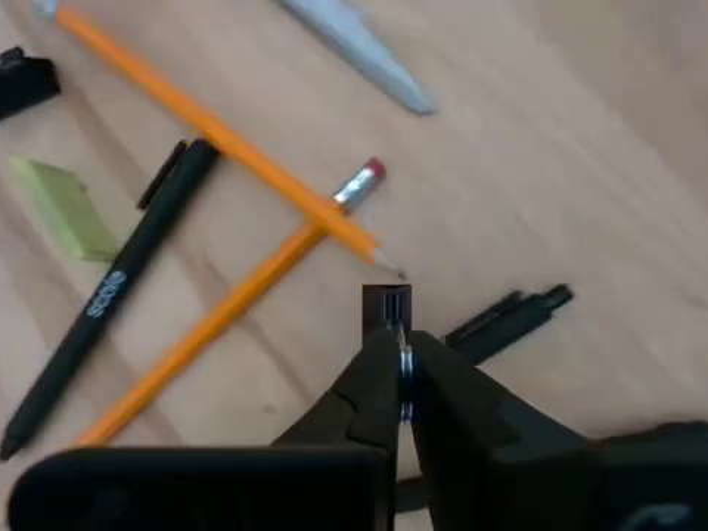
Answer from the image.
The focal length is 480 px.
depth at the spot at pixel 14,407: 0.18 m.
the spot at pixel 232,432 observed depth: 0.17 m.
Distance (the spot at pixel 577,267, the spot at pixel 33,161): 0.19 m.
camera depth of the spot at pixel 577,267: 0.16 m.
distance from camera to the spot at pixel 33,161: 0.17 m.
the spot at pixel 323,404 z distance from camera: 0.07 m.
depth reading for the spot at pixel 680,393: 0.15 m.
